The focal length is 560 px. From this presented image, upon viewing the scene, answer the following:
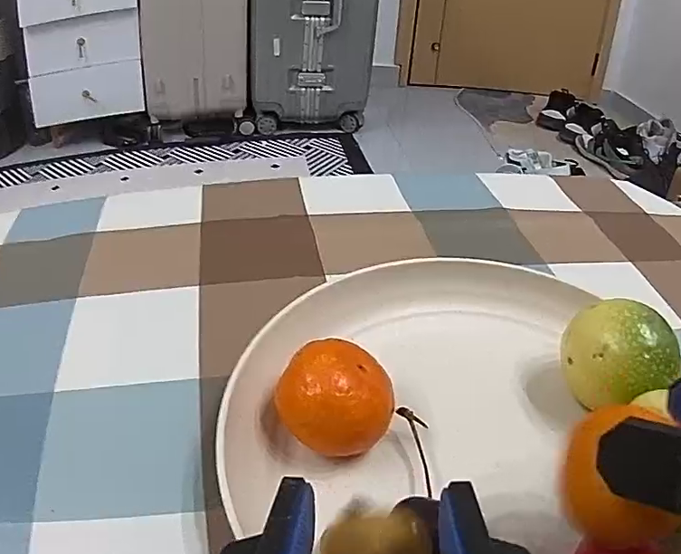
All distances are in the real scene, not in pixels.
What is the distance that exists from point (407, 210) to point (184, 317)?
17.6 centimetres

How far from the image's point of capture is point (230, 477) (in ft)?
0.555

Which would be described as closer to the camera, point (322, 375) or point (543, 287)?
point (322, 375)

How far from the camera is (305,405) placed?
0.631 feet

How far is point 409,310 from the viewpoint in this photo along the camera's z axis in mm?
269

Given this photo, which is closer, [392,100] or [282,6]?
[282,6]

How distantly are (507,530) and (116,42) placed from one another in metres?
1.713

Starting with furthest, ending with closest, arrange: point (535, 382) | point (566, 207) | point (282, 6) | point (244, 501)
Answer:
point (282, 6), point (566, 207), point (535, 382), point (244, 501)

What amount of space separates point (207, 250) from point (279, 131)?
1560 mm

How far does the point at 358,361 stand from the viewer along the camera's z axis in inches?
7.89

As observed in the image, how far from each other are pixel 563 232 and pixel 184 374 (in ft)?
0.915

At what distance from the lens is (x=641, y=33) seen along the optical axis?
7.025 feet

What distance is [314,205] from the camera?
38.1 centimetres

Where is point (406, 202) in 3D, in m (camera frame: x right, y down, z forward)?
(0.046, -0.054, 0.393)

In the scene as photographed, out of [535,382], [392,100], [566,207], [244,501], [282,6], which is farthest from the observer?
[392,100]

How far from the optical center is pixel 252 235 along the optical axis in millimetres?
346

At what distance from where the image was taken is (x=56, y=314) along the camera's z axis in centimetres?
27.4

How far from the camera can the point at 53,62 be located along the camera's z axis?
4.851 feet

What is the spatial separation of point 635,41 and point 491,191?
243.7 cm

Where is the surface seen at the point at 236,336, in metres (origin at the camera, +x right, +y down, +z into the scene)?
(-0.051, 0.028, 0.269)

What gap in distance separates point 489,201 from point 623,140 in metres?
1.639

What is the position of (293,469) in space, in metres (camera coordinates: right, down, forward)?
(-0.018, 0.072, 0.201)

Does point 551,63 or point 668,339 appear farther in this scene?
point 551,63
